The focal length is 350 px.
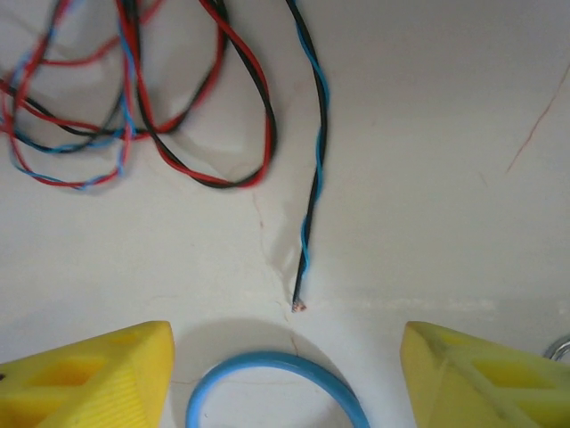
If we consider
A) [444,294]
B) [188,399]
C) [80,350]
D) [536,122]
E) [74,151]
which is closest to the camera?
[80,350]

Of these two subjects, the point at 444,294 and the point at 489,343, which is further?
the point at 444,294

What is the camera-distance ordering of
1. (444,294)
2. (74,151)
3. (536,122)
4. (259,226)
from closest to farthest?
(536,122)
(444,294)
(259,226)
(74,151)

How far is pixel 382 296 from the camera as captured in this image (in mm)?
181

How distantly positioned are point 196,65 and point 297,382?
7.63 inches

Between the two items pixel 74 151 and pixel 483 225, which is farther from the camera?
pixel 74 151

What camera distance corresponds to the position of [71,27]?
219 mm

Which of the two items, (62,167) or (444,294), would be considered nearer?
(444,294)

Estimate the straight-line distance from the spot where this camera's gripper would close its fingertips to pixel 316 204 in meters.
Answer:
0.099

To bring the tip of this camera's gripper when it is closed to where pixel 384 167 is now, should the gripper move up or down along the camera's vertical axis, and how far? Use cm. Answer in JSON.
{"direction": "up", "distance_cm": 5.6}

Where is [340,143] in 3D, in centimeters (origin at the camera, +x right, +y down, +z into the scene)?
(2.8, -3.5, 17.2)

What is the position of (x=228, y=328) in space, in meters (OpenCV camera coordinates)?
(-0.035, 0.073, 0.224)

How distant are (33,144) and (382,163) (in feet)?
0.809

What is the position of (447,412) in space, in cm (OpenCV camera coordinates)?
(3.3, 4.0, 7.0)

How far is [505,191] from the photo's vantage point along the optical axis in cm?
15.0

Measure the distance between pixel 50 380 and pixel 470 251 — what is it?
0.162m

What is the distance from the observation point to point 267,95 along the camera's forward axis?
175 millimetres

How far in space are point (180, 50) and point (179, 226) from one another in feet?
0.337

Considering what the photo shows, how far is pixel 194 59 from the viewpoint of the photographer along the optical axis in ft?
0.629

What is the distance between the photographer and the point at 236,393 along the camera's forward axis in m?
0.233

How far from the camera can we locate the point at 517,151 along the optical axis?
14.5 cm

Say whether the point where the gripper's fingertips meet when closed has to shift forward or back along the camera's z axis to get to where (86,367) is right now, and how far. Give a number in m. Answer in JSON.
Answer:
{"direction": "back", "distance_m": 0.021}

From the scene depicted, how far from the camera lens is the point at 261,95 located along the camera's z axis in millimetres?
175

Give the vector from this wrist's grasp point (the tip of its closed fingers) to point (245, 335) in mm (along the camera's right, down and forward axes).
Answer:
(-25, 43, 126)

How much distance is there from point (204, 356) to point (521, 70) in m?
0.236

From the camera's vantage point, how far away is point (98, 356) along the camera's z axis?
0.072 metres

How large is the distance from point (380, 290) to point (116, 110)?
0.626ft
